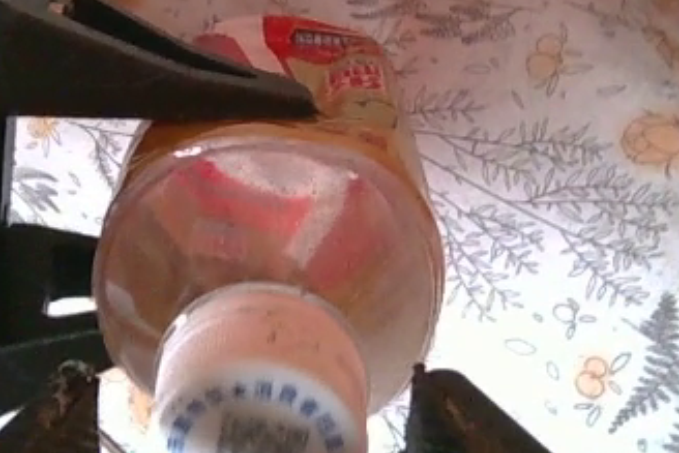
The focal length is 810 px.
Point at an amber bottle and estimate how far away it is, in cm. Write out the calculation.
Position in the image: (266, 240)
Edge pixels: (103, 233), (438, 317)
Span in the image = sqrt((438 - 103)^2 + (317 - 233)^2) = 345 px
Physical span: about 6.2 cm
Distance = focal length * physical span / span in the image = 810 * 6.2 / 345 = 14.6 cm
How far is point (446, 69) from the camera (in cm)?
29.7
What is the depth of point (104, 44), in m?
0.159
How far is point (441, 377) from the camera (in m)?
0.087
